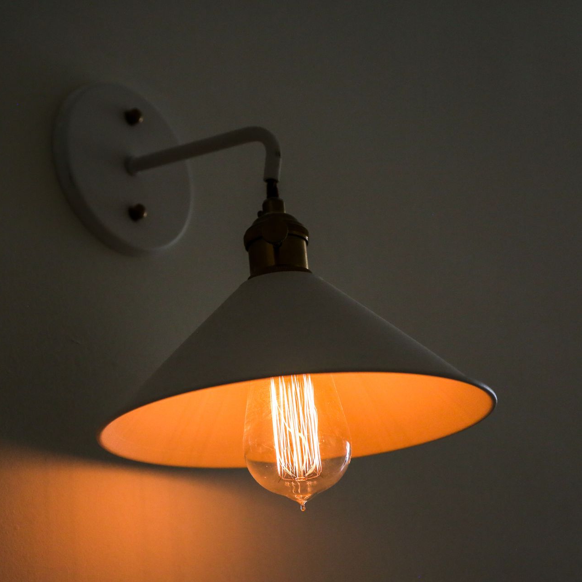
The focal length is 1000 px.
Prompt: So how far away from us is the lampshade rim in this picture? Tell me briefly.
Response: 20.4 inches or so.

Prompt: Tell me the distance between point (175,296) and the curved white lamp arm at pixel (213,147). Tell me briefly.
Response: Around 6.1 inches, point to point.

Prompt: So which is further, point (285,16) or point (175,296)? Tell me briefly.
Response: Point (285,16).

Prompt: Work out how far the curved white lamp arm is from the camera's viewpoint. Tell me briefly.
Response: Roughly 29.3 inches from the viewpoint.

Prompt: Relative to the camera, is point (63,408) farther off than point (319,438)?
Response: Yes

